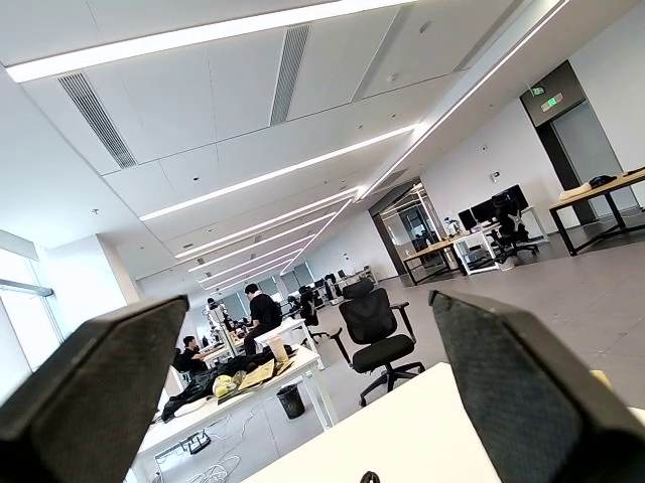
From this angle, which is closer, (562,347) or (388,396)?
(562,347)

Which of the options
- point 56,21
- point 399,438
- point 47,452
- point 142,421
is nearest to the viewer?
point 47,452

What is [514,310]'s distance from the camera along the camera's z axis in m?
0.070

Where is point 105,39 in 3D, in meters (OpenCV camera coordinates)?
(-1.042, -1.137, 1.497)

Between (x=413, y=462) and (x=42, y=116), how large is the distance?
246.8 cm

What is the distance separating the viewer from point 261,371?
158.1cm

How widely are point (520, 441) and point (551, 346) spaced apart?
21 millimetres

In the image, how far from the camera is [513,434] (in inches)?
2.58

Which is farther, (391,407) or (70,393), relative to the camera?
(391,407)

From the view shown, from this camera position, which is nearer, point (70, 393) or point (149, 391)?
point (70, 393)

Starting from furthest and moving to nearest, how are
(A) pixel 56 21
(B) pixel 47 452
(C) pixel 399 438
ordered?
(A) pixel 56 21, (C) pixel 399 438, (B) pixel 47 452

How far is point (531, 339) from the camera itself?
0.062m

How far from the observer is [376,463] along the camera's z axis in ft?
1.837

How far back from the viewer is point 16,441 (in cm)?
4.9

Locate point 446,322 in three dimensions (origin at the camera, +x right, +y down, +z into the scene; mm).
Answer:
(38, 16, 89)

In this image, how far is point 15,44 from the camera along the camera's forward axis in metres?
1.326

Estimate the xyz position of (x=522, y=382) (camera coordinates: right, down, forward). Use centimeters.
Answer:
(4.2, 2.3, 6.2)

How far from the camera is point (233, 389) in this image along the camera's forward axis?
1550 mm

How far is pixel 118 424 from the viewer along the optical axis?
0.066 meters

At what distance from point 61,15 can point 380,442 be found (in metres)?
2.073

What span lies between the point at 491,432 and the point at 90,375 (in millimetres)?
89
